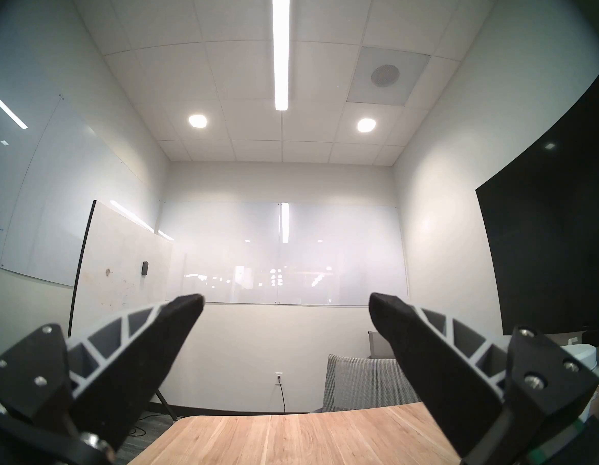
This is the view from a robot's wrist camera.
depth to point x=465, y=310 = 1.888 m
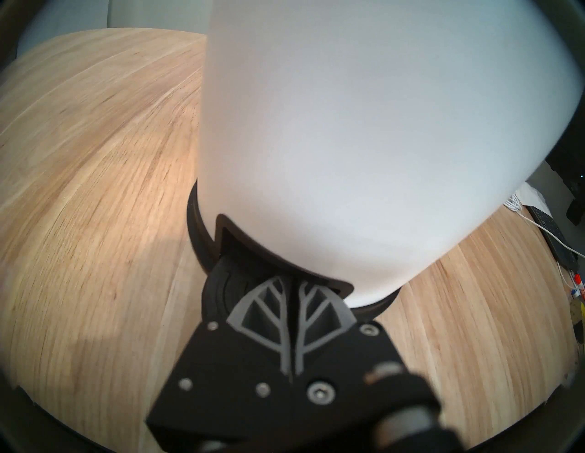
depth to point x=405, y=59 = 0.042 m
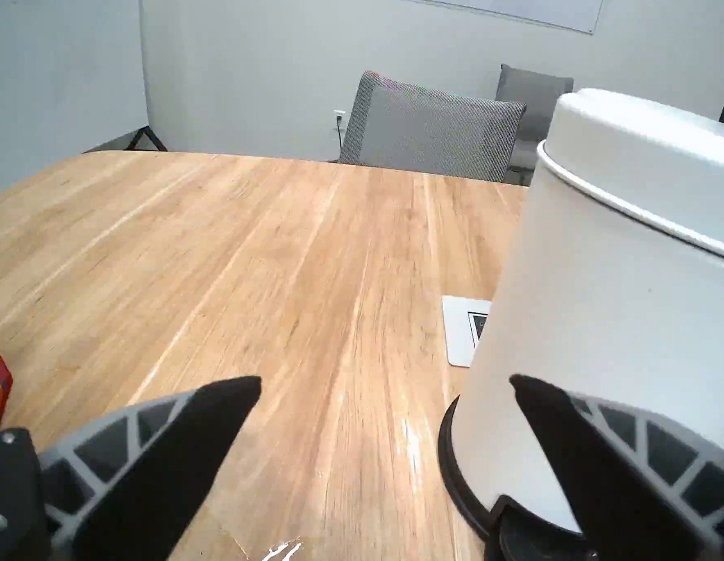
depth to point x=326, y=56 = 2.351 m
